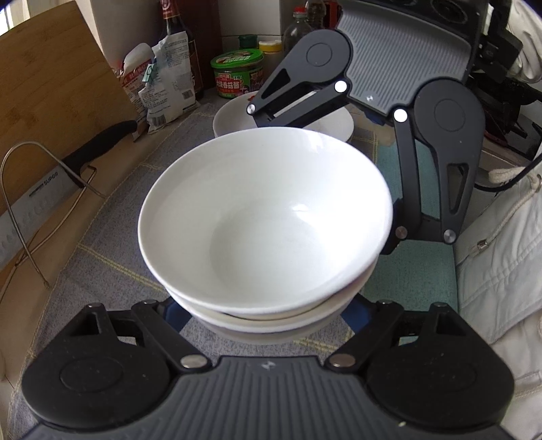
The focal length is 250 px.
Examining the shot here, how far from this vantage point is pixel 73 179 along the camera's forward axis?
9.42 inches

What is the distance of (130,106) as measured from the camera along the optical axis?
31.4 cm

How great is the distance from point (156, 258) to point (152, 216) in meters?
0.023

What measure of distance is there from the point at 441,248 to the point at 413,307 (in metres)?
0.082

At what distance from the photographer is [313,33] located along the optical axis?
4.91 inches

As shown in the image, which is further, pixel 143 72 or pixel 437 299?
pixel 143 72

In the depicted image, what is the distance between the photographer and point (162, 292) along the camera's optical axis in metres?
0.216

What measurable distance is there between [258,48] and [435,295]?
1.759 ft

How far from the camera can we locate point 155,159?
335mm

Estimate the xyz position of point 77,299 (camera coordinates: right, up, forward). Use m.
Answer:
(-0.205, -0.078, 0.208)

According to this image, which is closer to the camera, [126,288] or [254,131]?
[254,131]

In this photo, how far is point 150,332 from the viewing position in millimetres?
72

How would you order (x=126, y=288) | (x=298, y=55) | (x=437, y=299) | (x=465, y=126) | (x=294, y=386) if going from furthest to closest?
(x=126, y=288) → (x=437, y=299) → (x=298, y=55) → (x=465, y=126) → (x=294, y=386)

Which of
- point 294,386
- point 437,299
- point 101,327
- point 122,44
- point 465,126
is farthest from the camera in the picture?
point 122,44

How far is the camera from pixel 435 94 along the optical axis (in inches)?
3.80

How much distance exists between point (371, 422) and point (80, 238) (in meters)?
0.339

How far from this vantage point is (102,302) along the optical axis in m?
0.204

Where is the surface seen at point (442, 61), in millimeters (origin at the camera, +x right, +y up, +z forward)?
(91, 87, 87)

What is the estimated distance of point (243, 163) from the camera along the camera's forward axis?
0.143 metres

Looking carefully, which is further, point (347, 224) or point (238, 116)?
point (238, 116)

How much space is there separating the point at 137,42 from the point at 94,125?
23.8cm

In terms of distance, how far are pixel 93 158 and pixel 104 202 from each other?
62 millimetres

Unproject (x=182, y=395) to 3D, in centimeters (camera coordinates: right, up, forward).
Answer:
(-1.9, -3.8, 4.5)
